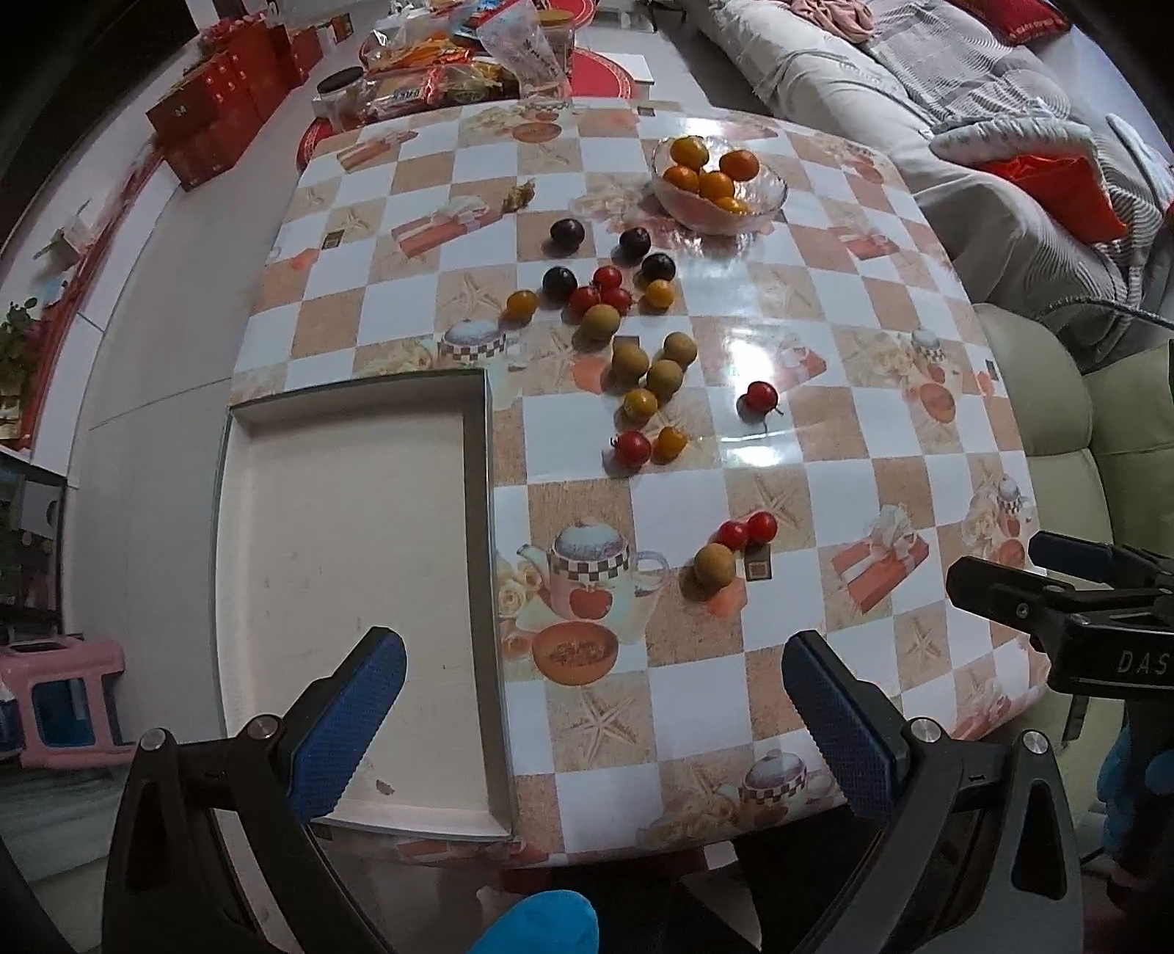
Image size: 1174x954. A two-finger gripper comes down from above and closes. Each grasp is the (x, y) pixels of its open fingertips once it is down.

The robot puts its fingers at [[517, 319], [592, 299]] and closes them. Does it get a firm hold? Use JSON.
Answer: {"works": false, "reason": "finger_hits_object"}

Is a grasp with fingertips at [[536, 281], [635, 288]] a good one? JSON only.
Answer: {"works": true}

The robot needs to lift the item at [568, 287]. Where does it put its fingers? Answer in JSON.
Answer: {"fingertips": [[567, 332], [624, 273]]}

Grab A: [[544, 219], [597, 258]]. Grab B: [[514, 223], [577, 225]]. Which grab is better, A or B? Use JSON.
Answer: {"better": "A", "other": "slips"}

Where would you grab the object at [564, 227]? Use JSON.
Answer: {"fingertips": [[541, 250], [593, 228]]}

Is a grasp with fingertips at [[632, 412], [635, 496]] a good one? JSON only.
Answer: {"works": false, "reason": "blocked"}

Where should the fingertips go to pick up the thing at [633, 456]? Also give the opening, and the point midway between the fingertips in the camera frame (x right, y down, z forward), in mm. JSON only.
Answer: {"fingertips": [[602, 423], [660, 481]], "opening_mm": 55, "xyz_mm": [26, -33, 300]}

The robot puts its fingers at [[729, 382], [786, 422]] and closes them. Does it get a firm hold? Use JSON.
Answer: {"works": true}

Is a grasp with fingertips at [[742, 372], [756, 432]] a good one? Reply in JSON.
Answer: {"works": true}

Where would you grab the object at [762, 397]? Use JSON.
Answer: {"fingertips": [[757, 377], [759, 426]]}

